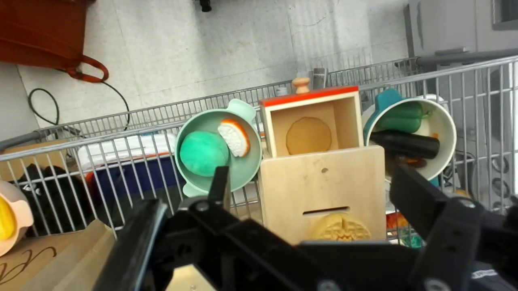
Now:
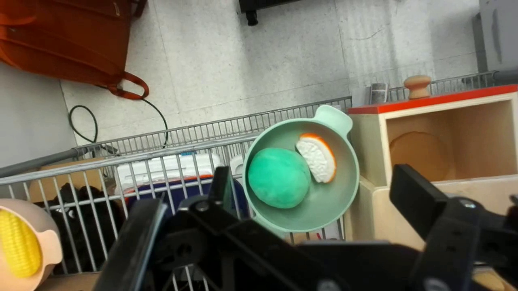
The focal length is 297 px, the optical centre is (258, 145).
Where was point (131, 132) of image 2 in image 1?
[93, 114]
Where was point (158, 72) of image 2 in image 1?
[116, 55]
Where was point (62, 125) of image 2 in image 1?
[22, 108]
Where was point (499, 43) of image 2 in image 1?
[423, 33]
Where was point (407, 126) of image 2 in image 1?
[301, 113]
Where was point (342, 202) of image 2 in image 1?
[252, 170]
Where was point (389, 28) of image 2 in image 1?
[332, 16]
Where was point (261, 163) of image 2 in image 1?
[188, 143]
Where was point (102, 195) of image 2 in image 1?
[64, 172]
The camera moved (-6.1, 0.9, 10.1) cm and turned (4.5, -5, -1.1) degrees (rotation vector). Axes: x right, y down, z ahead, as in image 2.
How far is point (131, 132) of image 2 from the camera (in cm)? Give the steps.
Match in image 1: (93, 114)
Lens distortion: small
With the camera's turn undone = (93, 114) rotated by (-4.5, 5, 1.1) degrees = (127, 136)
Disparity in x = 127 − 131 = -4 px, too small to triangulate
Estimated depth ≈ 107.3 cm
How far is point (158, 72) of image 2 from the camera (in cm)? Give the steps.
Match in image 1: (116, 55)
Lens distortion: small
With the camera's turn undone = (116, 55) rotated by (-4.5, 5, 1.1) degrees = (151, 80)
Disparity in y = 80 − 72 = 8 px, too small to triangulate
Estimated depth ≈ 104.1 cm
